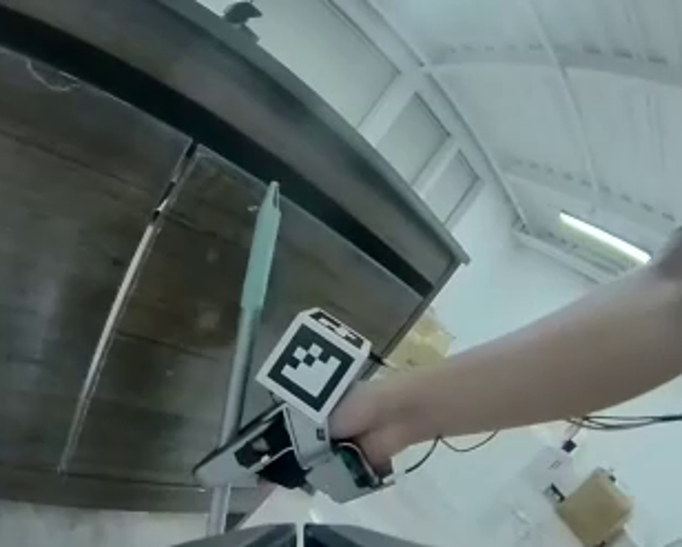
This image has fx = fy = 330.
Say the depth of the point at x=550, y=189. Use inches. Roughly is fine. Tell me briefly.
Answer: The camera is separated from the point at x=550, y=189 by 143 in.
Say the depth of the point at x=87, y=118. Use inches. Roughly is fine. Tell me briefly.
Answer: The camera is separated from the point at x=87, y=118 by 9 in.
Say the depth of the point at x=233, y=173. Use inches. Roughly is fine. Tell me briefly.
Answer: The camera is separated from the point at x=233, y=173 by 12 in.
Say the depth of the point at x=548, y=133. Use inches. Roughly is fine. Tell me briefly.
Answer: The camera is separated from the point at x=548, y=133 by 125 in.
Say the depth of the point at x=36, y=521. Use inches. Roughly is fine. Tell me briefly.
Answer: The camera is separated from the point at x=36, y=521 by 13 in.
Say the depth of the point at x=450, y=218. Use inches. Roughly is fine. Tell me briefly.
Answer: The camera is separated from the point at x=450, y=218 by 175 in.
